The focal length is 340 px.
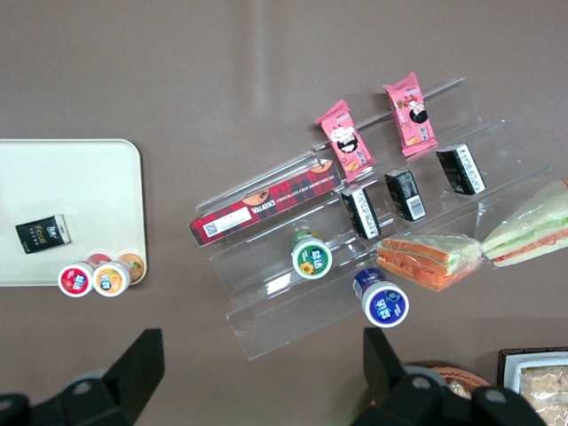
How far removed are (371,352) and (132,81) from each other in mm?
622

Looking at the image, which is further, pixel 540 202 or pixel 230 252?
pixel 230 252

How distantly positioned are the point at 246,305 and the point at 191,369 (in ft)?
0.571

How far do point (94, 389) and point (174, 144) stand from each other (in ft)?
1.837

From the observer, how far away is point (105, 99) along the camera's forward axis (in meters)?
0.593

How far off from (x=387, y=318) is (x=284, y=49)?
1.529ft

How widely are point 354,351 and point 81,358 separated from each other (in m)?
0.533

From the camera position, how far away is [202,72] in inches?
23.30

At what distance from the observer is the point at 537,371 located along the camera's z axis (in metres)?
0.628

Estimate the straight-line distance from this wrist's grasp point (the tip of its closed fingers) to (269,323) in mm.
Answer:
526

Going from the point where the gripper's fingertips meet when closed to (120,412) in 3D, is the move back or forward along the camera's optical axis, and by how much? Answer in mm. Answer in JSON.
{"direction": "back", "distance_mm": 74}

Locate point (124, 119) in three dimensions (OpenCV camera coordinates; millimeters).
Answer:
(-287, -166, 598)

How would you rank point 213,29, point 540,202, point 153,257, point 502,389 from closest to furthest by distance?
point 502,389 < point 540,202 < point 213,29 < point 153,257

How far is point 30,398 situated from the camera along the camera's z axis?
66.5 centimetres

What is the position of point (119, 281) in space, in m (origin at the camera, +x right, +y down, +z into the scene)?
(-0.273, 0.111, 0.551)

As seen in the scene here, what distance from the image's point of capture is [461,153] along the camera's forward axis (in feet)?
1.580

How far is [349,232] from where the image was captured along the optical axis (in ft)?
2.023

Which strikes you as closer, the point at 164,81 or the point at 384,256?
the point at 384,256

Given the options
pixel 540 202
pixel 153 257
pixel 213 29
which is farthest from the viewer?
pixel 153 257

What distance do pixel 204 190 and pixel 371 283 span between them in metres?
0.341

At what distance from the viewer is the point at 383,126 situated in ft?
2.006

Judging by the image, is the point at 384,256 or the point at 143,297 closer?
the point at 384,256

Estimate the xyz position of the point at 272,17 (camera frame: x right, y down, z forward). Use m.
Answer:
(-0.027, -0.337, 0.583)

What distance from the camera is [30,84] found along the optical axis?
58.6 cm

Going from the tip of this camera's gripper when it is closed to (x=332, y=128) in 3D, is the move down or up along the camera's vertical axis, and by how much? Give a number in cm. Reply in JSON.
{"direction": "up", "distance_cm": 19.0}

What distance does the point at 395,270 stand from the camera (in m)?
0.461

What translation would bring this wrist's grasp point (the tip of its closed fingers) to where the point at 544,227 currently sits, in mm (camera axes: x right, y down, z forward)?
(335, -35, 275)
